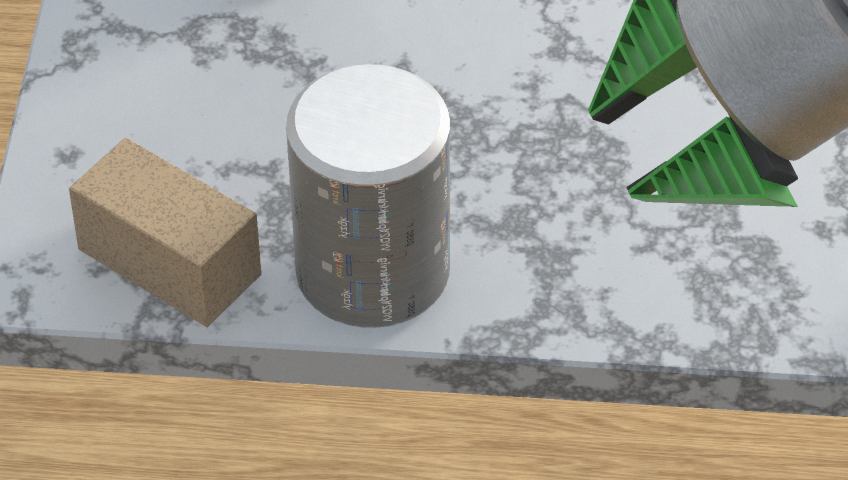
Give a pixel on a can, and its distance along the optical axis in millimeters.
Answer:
(370, 194), 1257 millimeters

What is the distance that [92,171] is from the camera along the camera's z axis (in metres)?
1.338

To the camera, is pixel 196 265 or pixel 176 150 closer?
pixel 196 265

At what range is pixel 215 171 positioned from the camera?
55.11 inches

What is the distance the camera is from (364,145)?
1262 millimetres

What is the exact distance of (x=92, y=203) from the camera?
1327 millimetres

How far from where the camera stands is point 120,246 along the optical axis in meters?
1.337

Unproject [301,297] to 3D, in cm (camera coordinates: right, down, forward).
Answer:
(-5.8, 2.7, 134.7)

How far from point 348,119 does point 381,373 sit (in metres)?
0.135

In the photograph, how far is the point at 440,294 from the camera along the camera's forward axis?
1.341 meters

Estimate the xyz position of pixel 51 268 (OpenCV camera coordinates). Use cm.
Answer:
(-18.0, 1.4, 136.0)

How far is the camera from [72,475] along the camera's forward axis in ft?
7.866

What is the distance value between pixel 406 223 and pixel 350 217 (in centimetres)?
2.7

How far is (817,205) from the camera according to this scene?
1382 millimetres

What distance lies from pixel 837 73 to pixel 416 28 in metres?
0.508

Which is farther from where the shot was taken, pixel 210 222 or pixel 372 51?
pixel 372 51

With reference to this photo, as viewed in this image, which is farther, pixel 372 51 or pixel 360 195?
pixel 372 51

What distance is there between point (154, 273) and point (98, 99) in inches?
5.40
